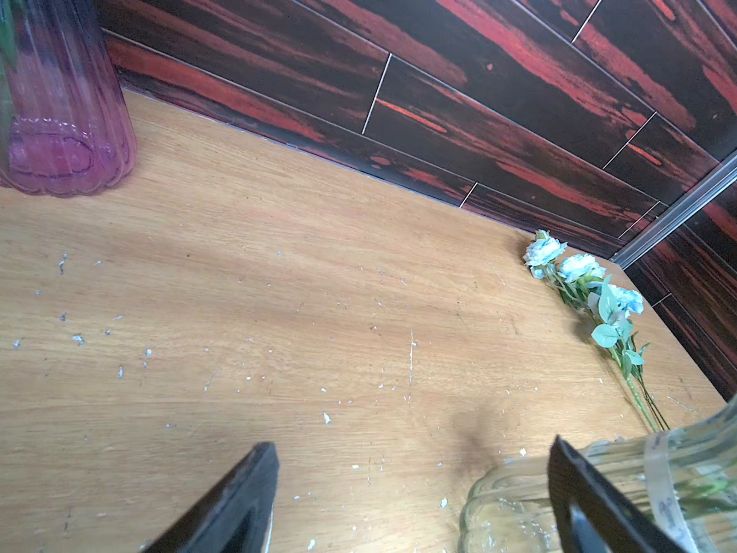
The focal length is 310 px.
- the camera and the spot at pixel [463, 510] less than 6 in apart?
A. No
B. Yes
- A
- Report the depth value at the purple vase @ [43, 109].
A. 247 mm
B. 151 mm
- A
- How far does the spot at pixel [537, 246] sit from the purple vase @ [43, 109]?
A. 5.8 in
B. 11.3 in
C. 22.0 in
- C
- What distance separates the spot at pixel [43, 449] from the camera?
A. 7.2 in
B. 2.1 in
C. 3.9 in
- A
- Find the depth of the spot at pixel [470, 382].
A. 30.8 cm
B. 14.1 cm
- A
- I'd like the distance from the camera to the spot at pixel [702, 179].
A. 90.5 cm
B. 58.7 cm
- B
